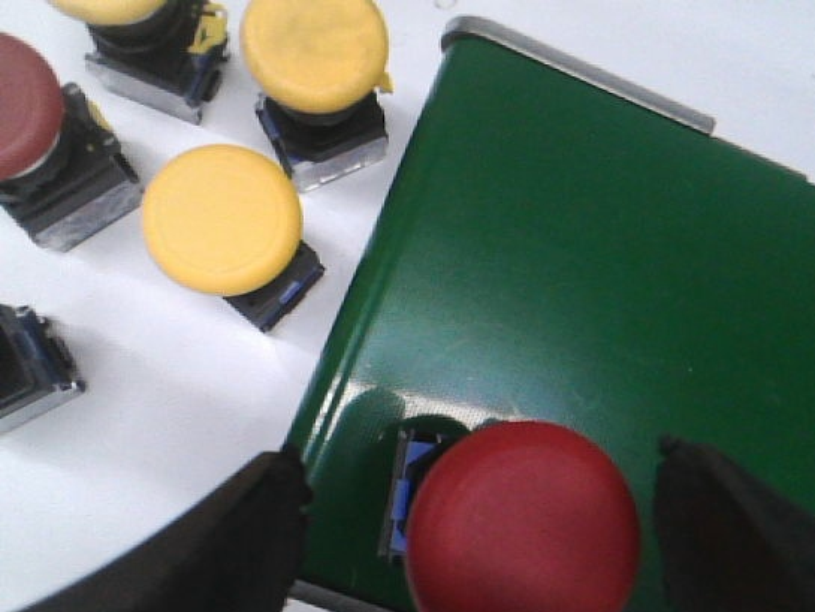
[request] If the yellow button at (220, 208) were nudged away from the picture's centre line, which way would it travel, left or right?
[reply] Left
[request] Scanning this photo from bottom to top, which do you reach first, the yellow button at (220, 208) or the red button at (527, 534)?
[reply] The red button
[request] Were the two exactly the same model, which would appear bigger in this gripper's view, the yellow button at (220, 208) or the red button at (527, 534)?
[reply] The red button
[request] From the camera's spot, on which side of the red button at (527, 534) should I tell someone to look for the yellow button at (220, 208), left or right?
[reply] Left
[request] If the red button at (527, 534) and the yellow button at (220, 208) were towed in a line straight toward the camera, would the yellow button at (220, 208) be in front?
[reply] No
